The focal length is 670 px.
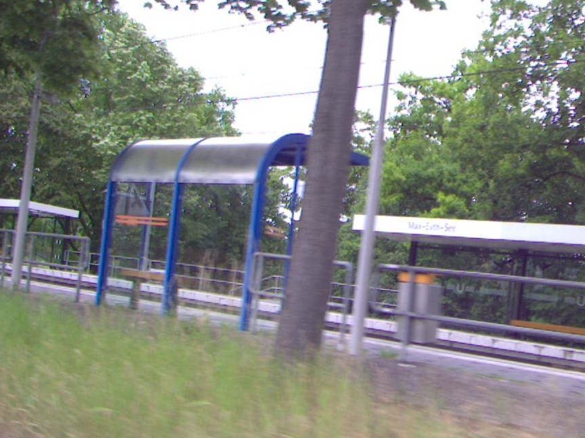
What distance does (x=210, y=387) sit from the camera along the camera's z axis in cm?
445

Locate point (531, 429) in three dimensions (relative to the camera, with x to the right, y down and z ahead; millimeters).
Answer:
(1880, 1602, 4977)

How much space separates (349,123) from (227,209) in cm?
3325

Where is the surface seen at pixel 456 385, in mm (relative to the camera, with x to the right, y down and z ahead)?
(1423, 1396, 5655)

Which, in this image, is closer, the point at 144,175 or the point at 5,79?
the point at 144,175

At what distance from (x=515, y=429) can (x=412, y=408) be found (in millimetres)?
877

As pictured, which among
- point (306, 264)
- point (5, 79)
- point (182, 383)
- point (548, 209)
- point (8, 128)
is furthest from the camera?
point (8, 128)

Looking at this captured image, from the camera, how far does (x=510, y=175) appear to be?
873 inches

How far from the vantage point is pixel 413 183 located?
2556 cm

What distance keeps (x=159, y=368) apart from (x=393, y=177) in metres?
21.3

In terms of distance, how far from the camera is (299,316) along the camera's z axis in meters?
5.50

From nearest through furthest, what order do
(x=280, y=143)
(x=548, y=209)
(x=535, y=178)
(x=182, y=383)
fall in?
(x=182, y=383) < (x=280, y=143) < (x=535, y=178) < (x=548, y=209)

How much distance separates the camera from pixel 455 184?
80.7 ft

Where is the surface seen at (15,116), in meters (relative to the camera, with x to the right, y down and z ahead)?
(-12.73, -4.46, 36.42)

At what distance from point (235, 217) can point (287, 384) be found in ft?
115

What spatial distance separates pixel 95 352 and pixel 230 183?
3575 mm

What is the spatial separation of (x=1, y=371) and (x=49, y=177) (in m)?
34.9

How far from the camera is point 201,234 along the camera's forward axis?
118 feet

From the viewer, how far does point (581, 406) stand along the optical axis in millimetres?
4843

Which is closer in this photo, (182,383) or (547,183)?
(182,383)

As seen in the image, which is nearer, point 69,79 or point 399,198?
point 69,79

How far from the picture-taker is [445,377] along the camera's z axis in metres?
5.73

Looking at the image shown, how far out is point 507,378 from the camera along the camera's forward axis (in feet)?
18.9
